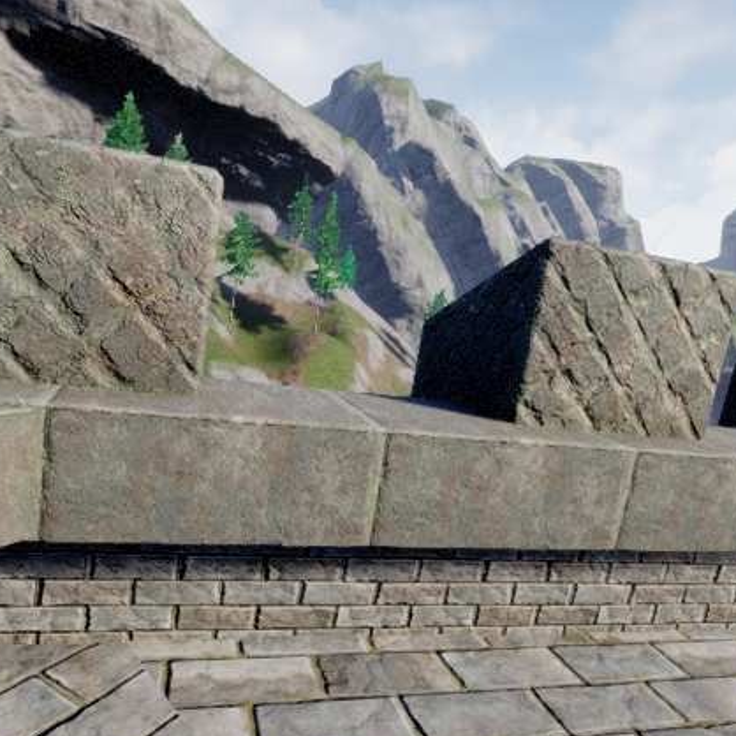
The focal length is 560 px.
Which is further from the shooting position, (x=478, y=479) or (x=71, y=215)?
(x=478, y=479)

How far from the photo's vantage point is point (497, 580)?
2.89 metres

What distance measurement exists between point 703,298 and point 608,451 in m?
1.18

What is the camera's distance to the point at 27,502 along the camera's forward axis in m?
1.93

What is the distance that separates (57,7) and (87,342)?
75071 mm

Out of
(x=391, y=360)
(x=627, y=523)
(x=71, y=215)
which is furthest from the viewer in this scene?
(x=391, y=360)

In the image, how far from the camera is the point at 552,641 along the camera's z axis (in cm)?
300

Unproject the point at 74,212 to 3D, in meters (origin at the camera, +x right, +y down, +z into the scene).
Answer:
(-1.18, -0.62, 2.18)

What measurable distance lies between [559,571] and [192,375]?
6.96 ft

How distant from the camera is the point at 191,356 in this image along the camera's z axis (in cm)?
243

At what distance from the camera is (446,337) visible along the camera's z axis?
3815 mm

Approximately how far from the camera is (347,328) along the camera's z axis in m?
74.1

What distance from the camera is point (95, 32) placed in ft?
198

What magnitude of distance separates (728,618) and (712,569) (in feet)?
1.25

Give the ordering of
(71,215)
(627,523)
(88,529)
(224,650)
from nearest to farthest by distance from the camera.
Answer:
(88,529) → (71,215) → (224,650) → (627,523)

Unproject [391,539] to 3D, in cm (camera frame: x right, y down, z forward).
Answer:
(10, 78, 252)

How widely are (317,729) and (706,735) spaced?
5.45 ft

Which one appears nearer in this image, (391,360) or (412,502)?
(412,502)

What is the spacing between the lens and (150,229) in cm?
229

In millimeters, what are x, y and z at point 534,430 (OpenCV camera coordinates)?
(840, 331, 2998)

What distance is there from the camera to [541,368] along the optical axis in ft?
10.1

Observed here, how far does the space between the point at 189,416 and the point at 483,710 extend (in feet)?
5.55

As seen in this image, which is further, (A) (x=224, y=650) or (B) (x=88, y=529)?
(A) (x=224, y=650)
